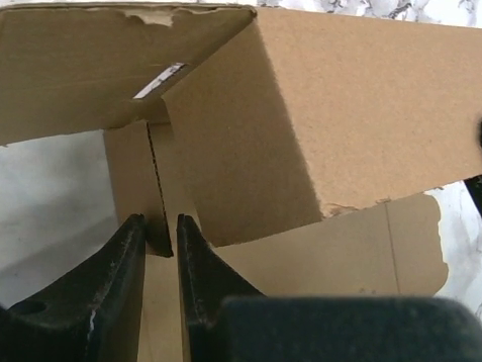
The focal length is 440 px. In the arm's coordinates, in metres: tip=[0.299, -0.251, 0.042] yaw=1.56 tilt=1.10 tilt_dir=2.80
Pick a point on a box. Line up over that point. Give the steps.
Box: at (286, 117)
Going straight down, the gripper lands at: (160, 224)
Error right in the image ≈ -0.008 m (as if seen from straight overhead; perspective puts the point's pixel right of the landing spot)
Error up in the image ≈ 0.022 m
Image right, in the arm's axes = (cos(yaw), sin(yaw)) = (cos(1.56), sin(1.56)) = (0.011, 1.000)
Image up, in the arm's axes = (-sin(yaw), cos(yaw)) = (-1.000, 0.011)
Move = error right × image right + error up × image up = -0.008 × (0.011, 1.000) + 0.022 × (-1.000, 0.011) = (-0.022, -0.008) m
New position = tip + move = (0.299, -0.251) + (-0.022, -0.008) = (0.277, -0.259) m
Distance to move = √((-0.022)² + (-0.008)²) = 0.023 m
Lined up before moving (within 0.02 m)? 0.023 ≥ 0.02, so no
